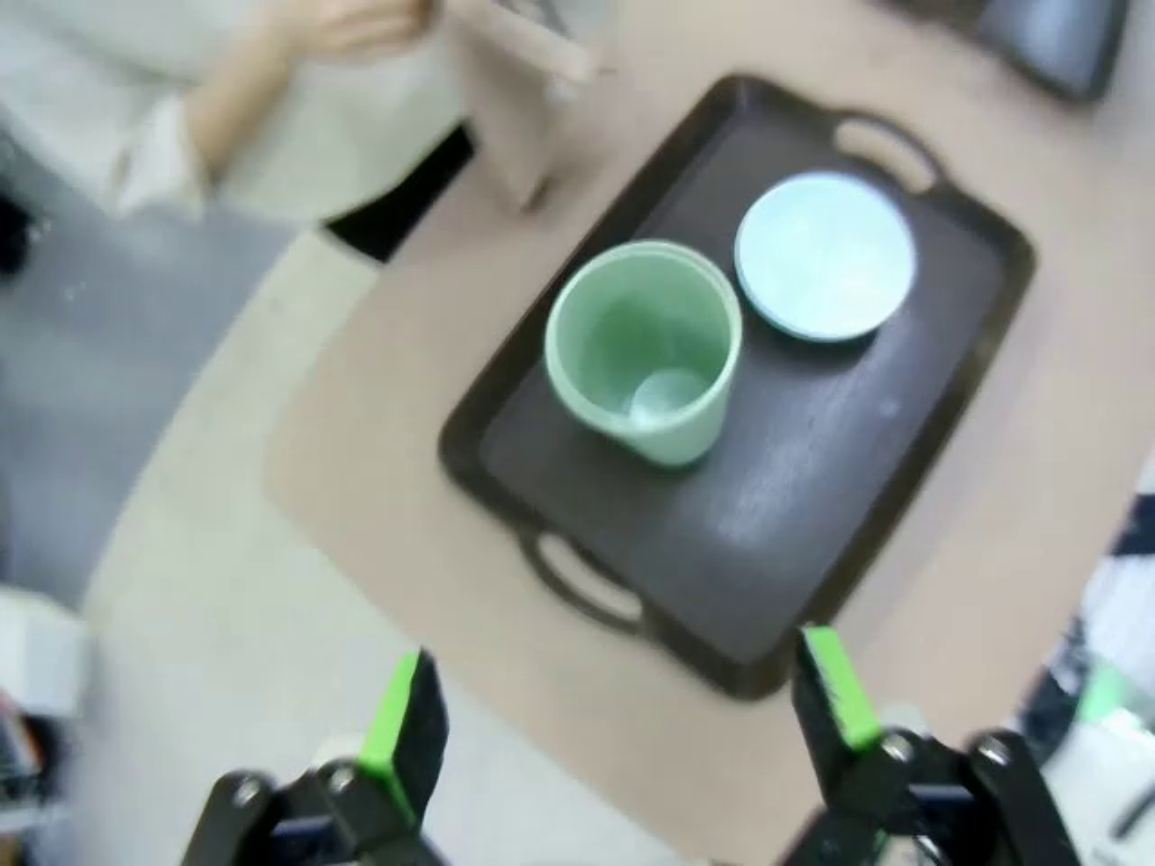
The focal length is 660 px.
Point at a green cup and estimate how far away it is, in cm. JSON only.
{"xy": [645, 352], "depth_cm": 40.5}
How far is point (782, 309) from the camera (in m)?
0.384
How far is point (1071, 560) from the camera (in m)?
0.361
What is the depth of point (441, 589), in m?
0.462
